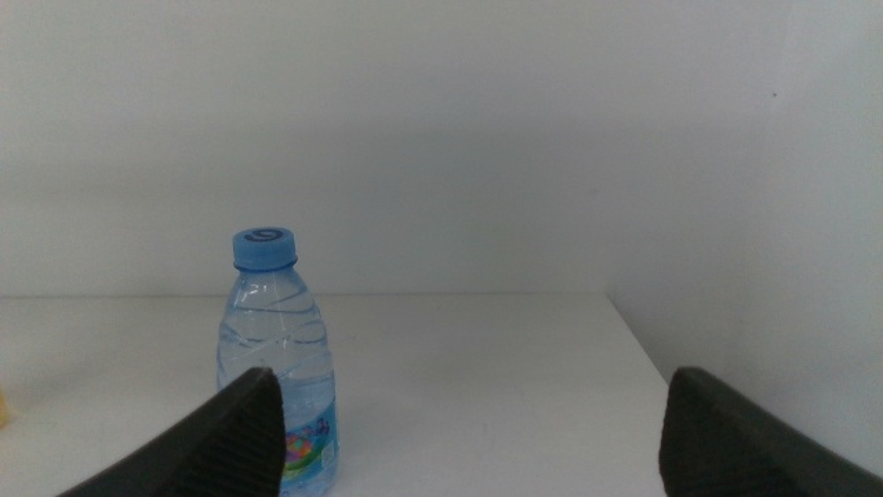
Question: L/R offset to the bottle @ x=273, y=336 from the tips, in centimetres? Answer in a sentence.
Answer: The horizontal offset in the image from the tool tip to the bottle @ x=273, y=336 is 9.3 cm left.

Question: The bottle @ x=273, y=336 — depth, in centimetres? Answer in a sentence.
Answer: In camera coordinates, the bottle @ x=273, y=336 has a depth of 32.4 cm.

